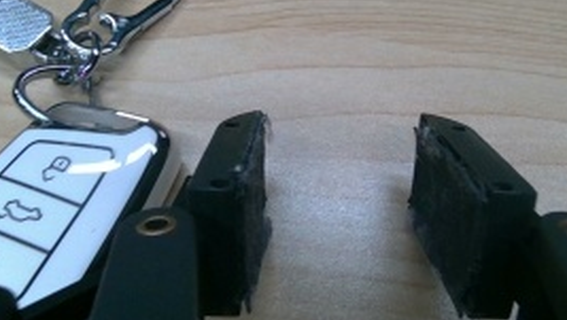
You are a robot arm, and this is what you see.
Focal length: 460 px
[request] What is the direct line distance between the spot at [52, 1] and the fob near [32, 208]?
[reply] Estimated: 3 inches.
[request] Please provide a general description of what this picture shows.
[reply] The picture shows two black gripper jaws held open above a light wood-grain surface, with a key fob attached to shiny metal hardware on the left.
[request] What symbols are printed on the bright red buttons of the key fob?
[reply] The buttons are white, not red.
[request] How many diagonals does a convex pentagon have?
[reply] A convex pentagon has five diagonals.
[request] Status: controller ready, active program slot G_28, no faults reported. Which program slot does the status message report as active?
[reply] The status message reports that program slot G_28 is active.
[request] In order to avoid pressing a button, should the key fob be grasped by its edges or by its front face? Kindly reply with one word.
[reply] Edges
